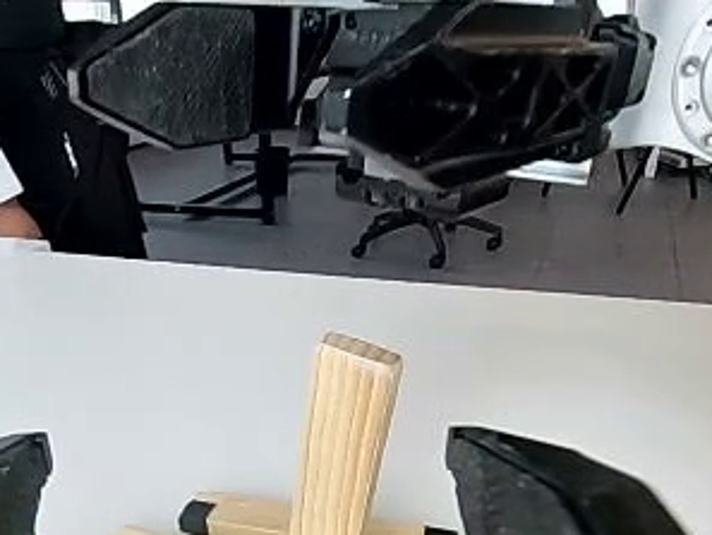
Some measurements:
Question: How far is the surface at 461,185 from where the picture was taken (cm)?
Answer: 16.6

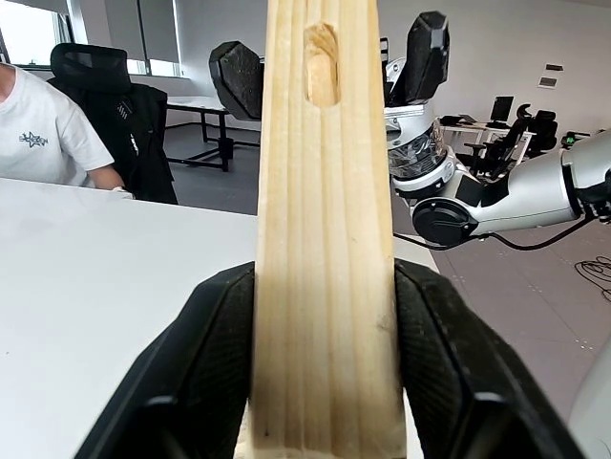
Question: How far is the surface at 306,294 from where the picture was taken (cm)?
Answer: 8.2

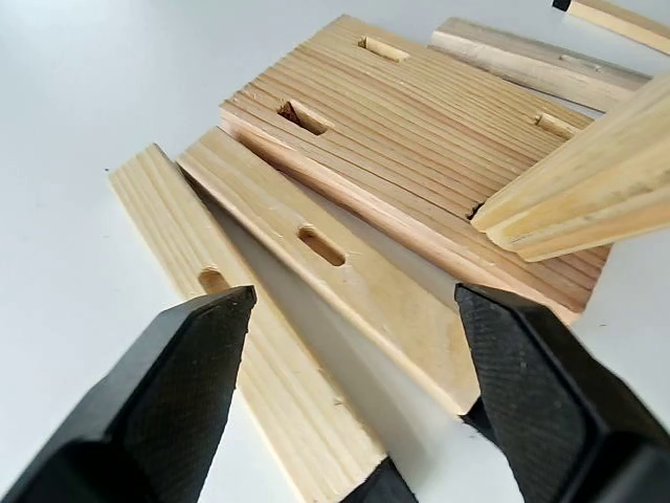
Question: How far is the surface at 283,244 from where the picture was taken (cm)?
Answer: 16.6

